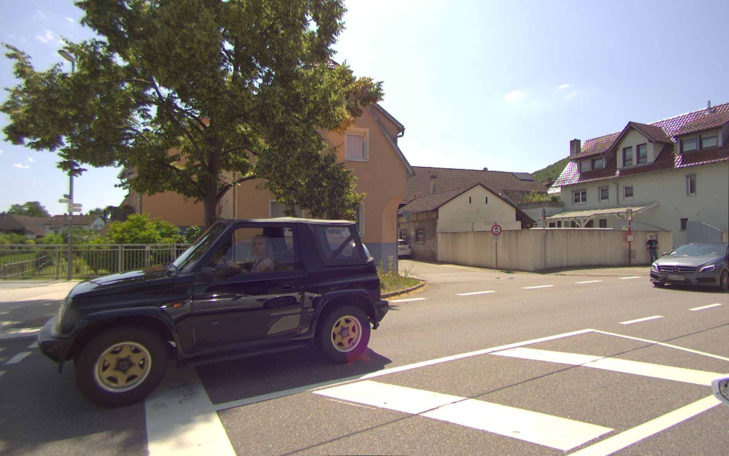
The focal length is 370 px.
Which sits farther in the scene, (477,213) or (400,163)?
(477,213)

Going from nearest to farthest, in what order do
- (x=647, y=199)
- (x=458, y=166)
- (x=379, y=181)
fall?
1. (x=379, y=181)
2. (x=647, y=199)
3. (x=458, y=166)

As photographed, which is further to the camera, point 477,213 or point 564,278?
point 477,213

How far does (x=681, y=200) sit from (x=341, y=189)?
3025 centimetres

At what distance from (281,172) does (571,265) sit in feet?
55.0

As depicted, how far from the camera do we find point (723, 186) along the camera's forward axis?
25926mm

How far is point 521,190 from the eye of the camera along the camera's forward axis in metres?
43.3

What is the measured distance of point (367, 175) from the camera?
1702 cm

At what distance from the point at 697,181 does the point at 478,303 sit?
1148 inches

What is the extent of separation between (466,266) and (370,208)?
7.42 metres

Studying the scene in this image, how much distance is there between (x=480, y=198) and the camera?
92.2 ft

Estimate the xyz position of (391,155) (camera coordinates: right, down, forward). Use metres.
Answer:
(1.11, -3.33, 17.34)

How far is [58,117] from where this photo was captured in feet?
24.3

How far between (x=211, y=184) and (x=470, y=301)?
708 centimetres

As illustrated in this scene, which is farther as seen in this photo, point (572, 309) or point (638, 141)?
point (638, 141)

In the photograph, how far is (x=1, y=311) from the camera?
6.61 m

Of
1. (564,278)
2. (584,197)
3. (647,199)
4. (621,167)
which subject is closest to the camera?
(564,278)

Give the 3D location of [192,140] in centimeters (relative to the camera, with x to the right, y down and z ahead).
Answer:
(-454, -226, 973)

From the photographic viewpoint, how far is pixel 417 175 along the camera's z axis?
4260cm

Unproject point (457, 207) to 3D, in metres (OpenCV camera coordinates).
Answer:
(6.66, -1.62, 27.51)

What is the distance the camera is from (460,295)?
9.58 meters

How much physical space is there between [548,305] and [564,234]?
1326cm

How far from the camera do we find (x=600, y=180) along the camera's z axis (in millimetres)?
34194
